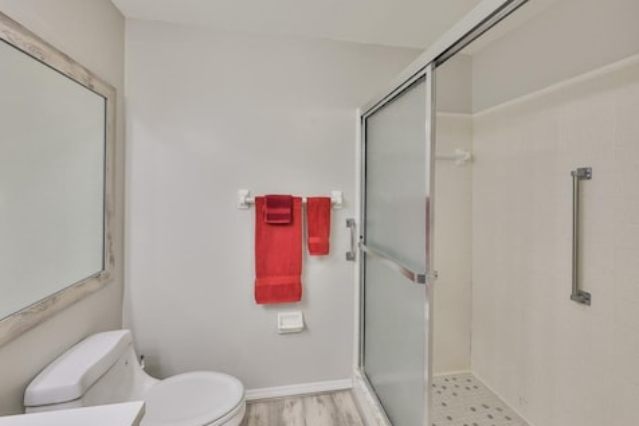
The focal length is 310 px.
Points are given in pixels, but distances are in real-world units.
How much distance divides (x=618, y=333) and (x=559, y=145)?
2.85ft

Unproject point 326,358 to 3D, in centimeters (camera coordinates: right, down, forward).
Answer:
(4, 91, 205)

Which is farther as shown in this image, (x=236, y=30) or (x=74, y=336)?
(x=236, y=30)

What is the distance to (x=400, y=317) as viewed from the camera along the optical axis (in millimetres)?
1517

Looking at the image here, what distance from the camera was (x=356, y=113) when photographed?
6.43 feet

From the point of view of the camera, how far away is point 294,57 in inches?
73.0

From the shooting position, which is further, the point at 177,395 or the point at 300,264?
the point at 300,264

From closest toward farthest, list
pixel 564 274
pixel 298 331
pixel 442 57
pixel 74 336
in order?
pixel 442 57
pixel 74 336
pixel 564 274
pixel 298 331

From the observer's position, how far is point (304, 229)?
6.44 ft

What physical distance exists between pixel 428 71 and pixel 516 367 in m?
1.78

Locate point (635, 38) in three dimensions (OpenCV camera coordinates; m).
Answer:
(1.28, -0.71, 1.23)

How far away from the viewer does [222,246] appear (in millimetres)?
1864

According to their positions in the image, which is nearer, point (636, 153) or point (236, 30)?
point (636, 153)

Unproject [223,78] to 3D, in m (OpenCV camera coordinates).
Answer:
(-0.58, -0.81, 1.78)

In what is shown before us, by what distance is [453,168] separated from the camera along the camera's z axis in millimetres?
2183

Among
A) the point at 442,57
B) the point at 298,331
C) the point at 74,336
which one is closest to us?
the point at 442,57

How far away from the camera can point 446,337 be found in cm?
225

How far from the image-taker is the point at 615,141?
132 centimetres

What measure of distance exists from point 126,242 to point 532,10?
8.61 feet

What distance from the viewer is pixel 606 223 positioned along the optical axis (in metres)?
1.39

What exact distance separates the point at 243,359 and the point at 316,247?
0.80 meters

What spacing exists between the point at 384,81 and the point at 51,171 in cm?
185

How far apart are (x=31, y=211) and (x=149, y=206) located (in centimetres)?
67
